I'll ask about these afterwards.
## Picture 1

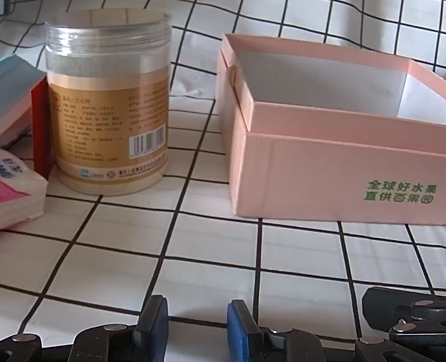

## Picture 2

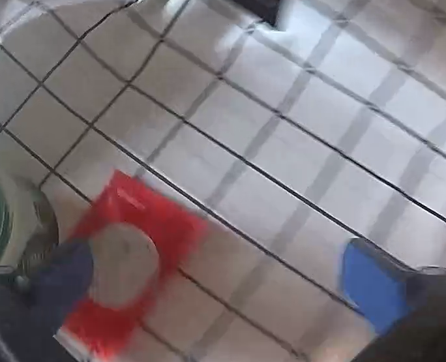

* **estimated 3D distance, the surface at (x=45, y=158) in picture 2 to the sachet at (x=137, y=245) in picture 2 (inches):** 3.1
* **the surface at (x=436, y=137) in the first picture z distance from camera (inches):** 8.5
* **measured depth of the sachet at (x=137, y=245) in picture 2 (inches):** 10.5
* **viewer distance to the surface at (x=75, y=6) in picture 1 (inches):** 16.2
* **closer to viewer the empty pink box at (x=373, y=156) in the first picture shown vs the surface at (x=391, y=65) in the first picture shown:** empty pink box at (x=373, y=156) in the first picture shown
